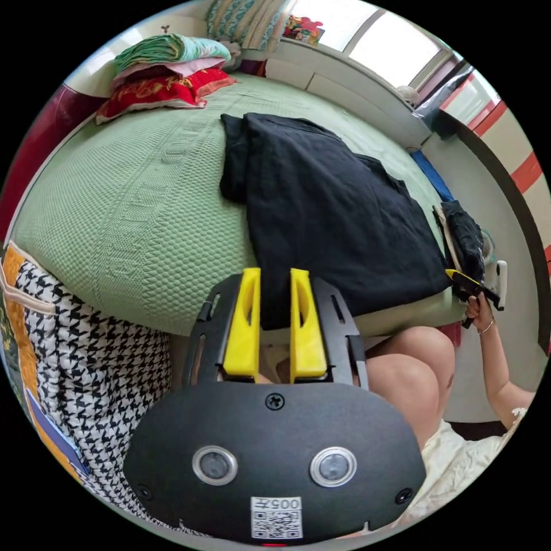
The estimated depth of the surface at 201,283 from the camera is 21 centimetres.
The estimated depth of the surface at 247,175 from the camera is 25 centimetres.
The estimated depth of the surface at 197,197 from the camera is 24 centimetres.
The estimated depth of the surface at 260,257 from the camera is 24 centimetres.
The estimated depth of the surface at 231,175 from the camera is 24 centimetres.
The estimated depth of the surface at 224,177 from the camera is 25 centimetres.
